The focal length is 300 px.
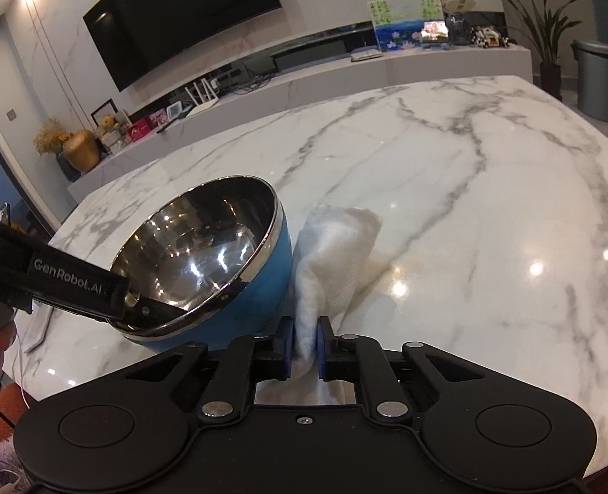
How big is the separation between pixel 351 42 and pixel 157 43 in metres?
1.100

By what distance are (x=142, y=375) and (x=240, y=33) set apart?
1.751 m

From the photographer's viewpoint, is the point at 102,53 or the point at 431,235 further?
the point at 102,53

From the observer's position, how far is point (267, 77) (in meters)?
1.480

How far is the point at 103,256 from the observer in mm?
359

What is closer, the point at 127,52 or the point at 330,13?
the point at 330,13

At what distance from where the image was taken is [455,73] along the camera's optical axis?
1082 mm

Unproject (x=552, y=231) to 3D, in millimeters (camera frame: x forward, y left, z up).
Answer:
(157, -177, 12)

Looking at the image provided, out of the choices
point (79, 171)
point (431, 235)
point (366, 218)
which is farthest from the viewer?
point (79, 171)

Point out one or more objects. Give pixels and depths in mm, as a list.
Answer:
- blue wall (248,303): 131 mm
- crumpled white cloth (335,255): 142 mm

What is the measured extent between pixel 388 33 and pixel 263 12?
637 millimetres

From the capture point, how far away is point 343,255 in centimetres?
14.3

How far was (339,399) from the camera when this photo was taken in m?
0.135

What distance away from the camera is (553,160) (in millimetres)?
205

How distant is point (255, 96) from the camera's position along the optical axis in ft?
4.403

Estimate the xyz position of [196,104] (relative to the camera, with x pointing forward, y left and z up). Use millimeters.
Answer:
(1574, 647, 861)

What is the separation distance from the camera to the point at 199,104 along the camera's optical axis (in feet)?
5.144

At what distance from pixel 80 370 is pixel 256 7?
1.610m
